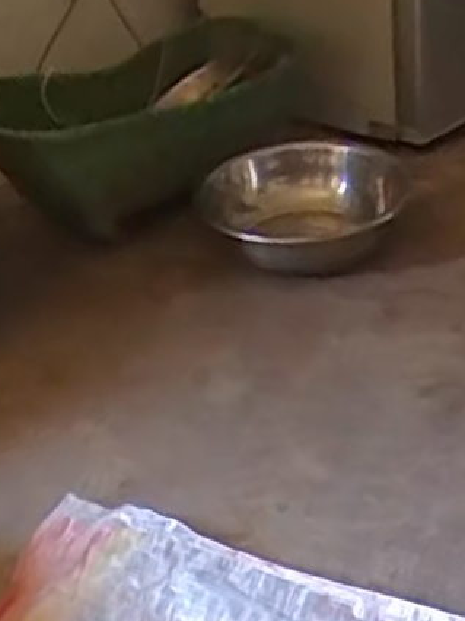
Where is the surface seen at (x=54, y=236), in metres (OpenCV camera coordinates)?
(-0.300, -0.122, 1.658)

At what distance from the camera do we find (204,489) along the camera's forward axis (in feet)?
3.642

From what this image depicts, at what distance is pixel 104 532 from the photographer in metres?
1.010

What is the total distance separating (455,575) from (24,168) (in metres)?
0.950

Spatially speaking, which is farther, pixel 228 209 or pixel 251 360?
pixel 228 209

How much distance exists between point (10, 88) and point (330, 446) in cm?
91.4

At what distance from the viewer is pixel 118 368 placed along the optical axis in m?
1.418

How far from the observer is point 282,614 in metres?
0.909

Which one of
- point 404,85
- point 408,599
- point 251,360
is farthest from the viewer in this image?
point 404,85

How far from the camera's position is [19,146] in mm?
1495

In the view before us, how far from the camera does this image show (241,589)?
93.6cm

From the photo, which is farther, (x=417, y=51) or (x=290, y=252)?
(x=417, y=51)

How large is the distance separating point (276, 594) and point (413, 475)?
0.824 feet

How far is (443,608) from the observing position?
889mm

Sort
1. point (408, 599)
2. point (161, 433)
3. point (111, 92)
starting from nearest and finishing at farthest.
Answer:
point (408, 599) < point (161, 433) < point (111, 92)

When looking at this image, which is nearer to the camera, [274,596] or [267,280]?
[274,596]

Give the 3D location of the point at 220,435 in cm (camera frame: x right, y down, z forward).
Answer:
(-1.5, 15.6, 117.3)

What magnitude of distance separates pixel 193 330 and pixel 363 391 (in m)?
0.288

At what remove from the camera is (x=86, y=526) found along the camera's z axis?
1.058 m

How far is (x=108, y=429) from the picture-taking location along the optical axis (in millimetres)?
1207

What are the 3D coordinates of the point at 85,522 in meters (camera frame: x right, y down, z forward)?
(-0.168, 0.241, 1.065)

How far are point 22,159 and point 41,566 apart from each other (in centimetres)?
71.9

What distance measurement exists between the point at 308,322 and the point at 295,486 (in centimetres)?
41.3
